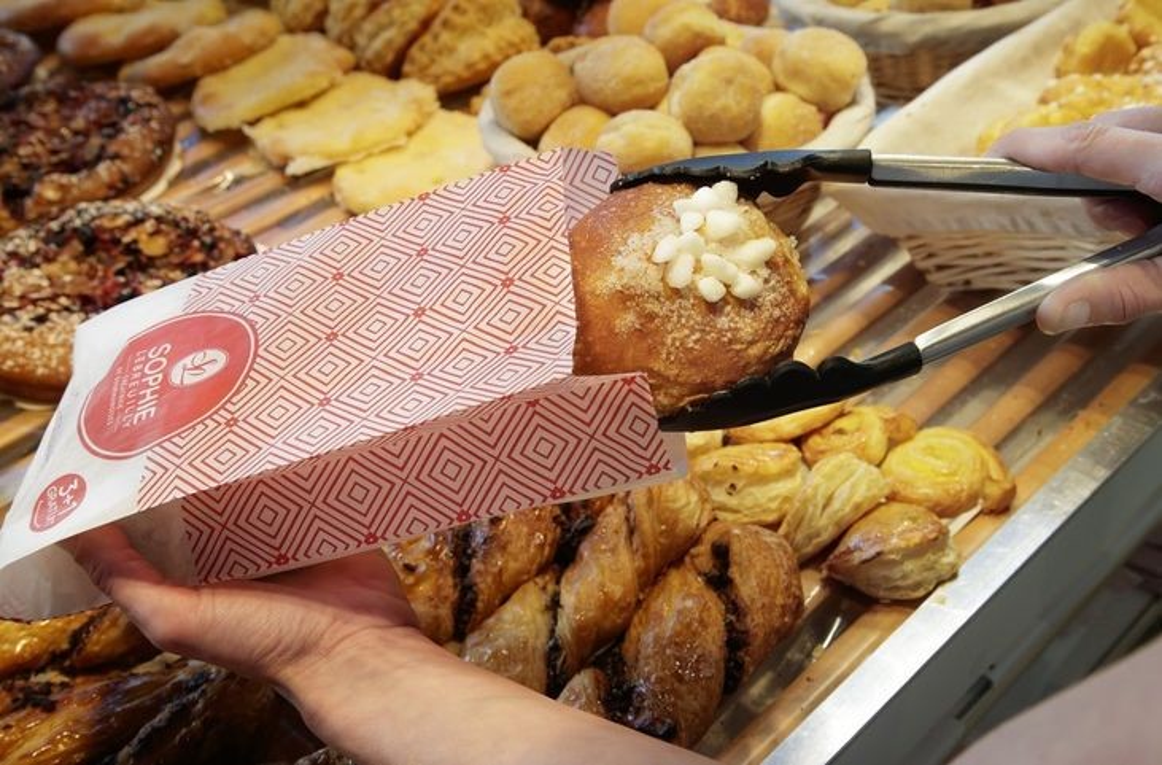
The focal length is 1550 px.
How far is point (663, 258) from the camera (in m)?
0.638
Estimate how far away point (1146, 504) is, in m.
0.884
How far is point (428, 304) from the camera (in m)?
0.654
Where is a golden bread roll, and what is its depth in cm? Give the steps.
Pixel: (684, 291)
Edges: (573, 266), (805, 317)
Size in the image = √((805 - 573)² + (317 - 266)²) = 238 px
Actual size ≈ 9.9 cm
Distance from the camera = focal length × actual size / size in the image = 1550 × 9.9 / 238 = 64.5 cm
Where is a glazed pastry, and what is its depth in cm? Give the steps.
Pixel: (590, 589)
Edges: (495, 671), (701, 490)
Size in the image = √((701 - 495)² + (671 - 490)²) = 274 px
Actual size ≈ 13.4 cm
Distance from the camera = focal length × actual size / size in the image = 1550 × 13.4 / 274 = 75.8 cm
